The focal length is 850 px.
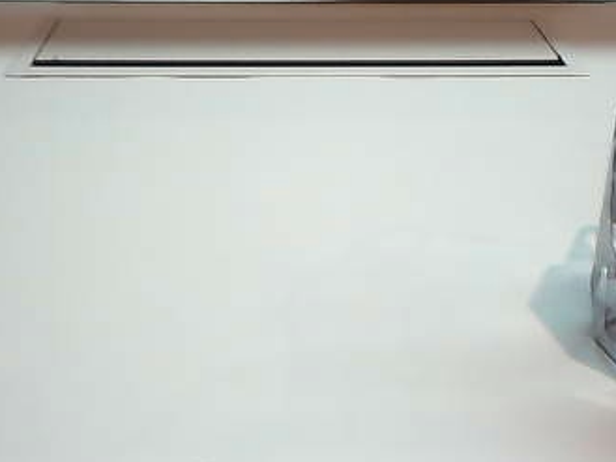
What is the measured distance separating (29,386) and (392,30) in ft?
1.374

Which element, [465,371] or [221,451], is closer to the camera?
[221,451]

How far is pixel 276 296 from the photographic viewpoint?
372mm

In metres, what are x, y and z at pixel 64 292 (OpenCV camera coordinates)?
(-0.106, 0.027, 0.373)

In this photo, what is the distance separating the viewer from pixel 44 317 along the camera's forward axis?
36.0cm

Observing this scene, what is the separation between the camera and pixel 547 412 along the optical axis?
0.318 m

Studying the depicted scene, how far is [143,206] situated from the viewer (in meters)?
0.434

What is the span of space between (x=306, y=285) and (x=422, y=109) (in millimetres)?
194

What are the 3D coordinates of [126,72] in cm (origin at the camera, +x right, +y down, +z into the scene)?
(-12.4, -10.9, 57.4)

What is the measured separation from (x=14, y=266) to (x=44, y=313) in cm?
3.9

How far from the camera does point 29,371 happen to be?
1.094ft

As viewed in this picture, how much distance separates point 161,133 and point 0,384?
21.0 centimetres

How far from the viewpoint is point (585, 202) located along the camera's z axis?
439mm

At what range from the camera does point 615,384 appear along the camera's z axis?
33.1 cm

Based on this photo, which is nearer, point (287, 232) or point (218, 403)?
point (218, 403)

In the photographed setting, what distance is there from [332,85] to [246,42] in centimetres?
9.9

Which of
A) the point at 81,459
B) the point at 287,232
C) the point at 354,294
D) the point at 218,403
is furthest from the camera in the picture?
the point at 287,232

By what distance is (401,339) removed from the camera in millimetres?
351

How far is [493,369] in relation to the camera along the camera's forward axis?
33.6 cm

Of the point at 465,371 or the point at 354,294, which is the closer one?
the point at 465,371

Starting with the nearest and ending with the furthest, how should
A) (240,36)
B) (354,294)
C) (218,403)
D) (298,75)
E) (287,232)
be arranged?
1. (218,403)
2. (354,294)
3. (287,232)
4. (298,75)
5. (240,36)

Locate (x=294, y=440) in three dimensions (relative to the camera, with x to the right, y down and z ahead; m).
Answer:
(-0.005, 0.074, 0.306)

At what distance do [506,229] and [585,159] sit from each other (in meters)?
0.092
